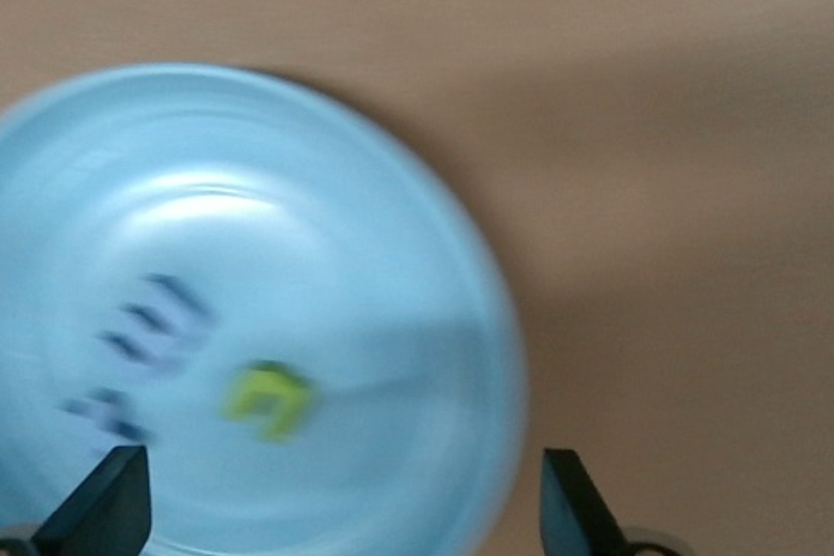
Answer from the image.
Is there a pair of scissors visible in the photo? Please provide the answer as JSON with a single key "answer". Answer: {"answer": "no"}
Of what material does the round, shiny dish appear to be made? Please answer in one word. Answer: Plastic
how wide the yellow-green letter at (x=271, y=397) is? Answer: Roughly 2.6 centimetres
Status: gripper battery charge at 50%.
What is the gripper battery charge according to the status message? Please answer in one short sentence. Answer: The gripper battery charge is 50%.
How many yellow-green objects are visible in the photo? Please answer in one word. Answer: One
